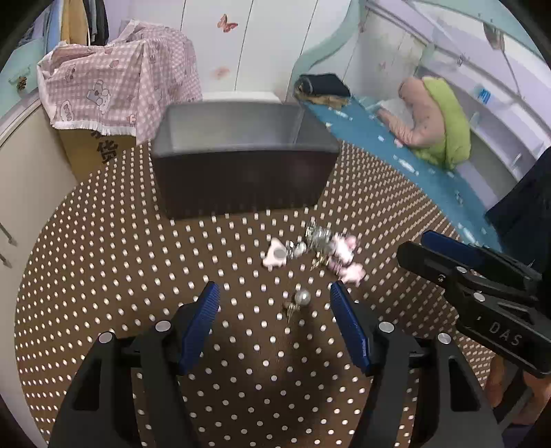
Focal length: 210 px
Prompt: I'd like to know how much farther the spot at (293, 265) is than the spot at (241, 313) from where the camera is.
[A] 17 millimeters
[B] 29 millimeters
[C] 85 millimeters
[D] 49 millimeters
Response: B

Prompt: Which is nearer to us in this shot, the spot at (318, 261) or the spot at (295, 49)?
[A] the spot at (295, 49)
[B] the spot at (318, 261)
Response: B

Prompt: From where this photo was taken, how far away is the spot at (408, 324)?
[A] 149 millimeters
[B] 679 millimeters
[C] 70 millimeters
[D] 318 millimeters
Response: A

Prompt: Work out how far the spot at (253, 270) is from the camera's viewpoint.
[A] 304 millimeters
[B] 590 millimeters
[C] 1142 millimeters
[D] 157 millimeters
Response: D

